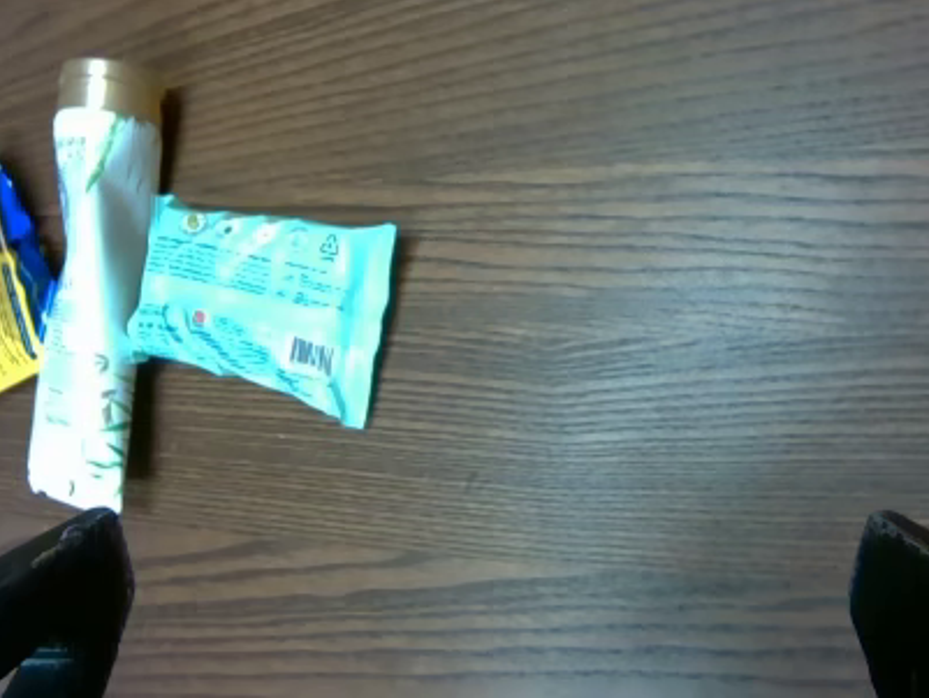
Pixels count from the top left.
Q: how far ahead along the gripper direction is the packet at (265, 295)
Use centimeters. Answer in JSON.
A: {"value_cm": 22.6}
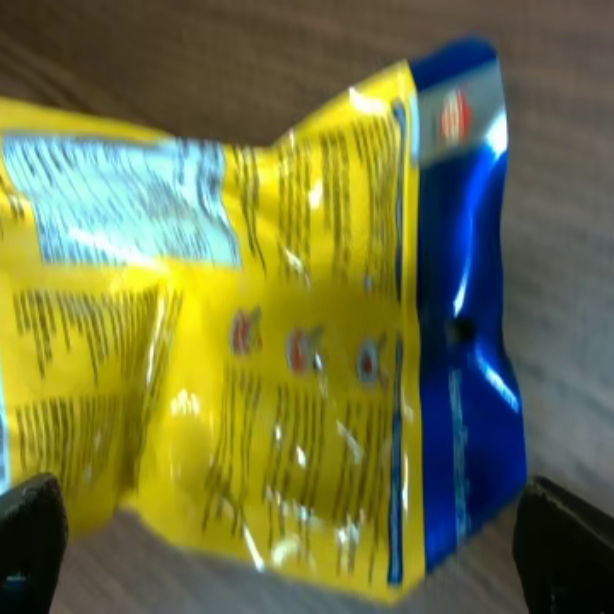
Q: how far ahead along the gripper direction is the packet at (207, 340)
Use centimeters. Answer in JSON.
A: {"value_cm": 5.7}
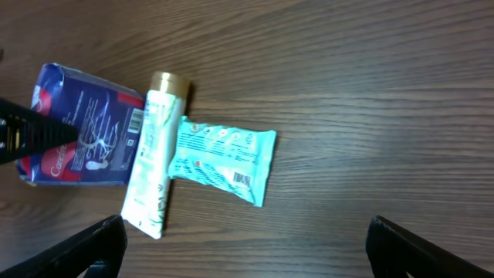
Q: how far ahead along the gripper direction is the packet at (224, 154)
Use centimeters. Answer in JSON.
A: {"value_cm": 19.0}
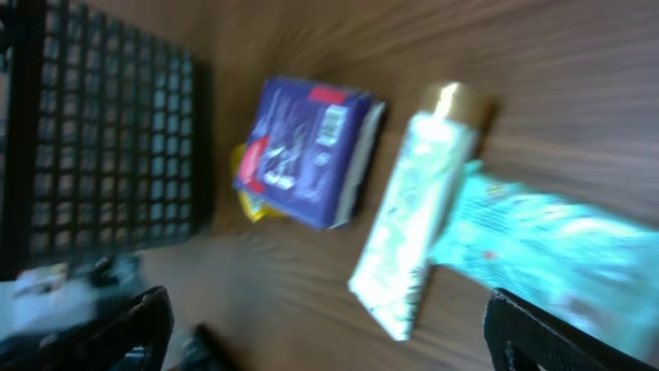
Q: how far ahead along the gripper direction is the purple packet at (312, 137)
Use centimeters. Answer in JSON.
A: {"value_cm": 22.1}
